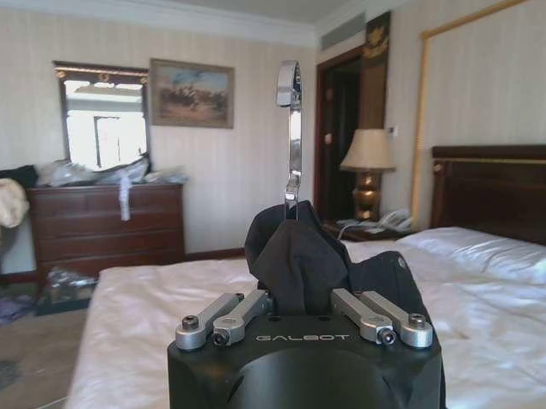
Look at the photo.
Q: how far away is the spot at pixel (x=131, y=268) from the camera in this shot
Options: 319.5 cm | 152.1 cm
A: 152.1 cm
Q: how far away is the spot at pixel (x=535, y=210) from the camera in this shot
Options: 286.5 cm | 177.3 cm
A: 177.3 cm
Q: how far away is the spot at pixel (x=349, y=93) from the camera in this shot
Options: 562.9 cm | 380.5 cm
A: 380.5 cm
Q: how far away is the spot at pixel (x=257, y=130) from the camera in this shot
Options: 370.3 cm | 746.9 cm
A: 370.3 cm
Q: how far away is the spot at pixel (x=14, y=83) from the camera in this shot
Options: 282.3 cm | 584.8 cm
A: 282.3 cm
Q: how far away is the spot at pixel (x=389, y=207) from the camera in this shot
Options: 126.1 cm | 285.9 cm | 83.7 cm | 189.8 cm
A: 285.9 cm
